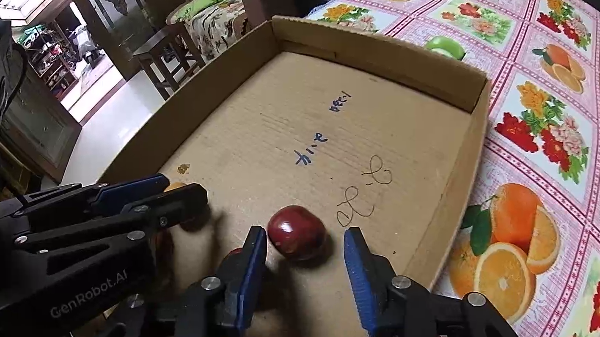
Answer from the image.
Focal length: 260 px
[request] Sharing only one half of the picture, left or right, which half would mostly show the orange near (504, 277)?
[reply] Right.
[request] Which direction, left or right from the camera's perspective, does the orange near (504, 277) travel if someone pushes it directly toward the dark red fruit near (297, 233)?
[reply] Left.
